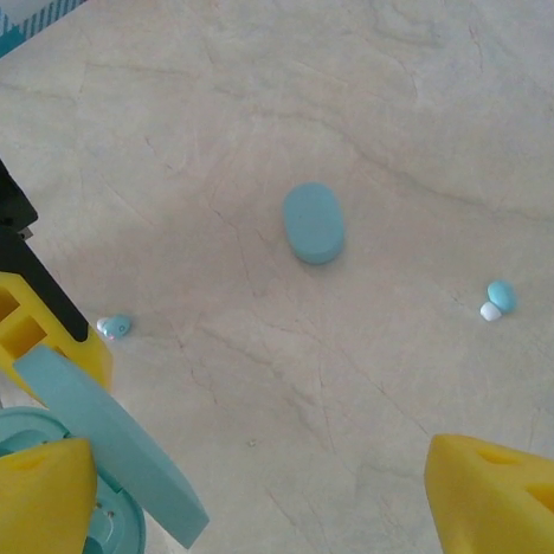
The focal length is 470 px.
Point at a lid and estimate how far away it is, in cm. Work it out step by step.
Pixel: (124, 452)
Endpoints: (28, 353), (200, 531)
Span in pixels = √((200 - 28)² + (531 - 353)²) = 248 px
Physical span ≈ 5.9 cm
Distance = focal length · physical span / span in pixels = 470 · 5.9 / 248 = 11.2 cm
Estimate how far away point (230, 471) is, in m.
0.311
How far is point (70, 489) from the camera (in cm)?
8.2
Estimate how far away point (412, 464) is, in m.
0.287
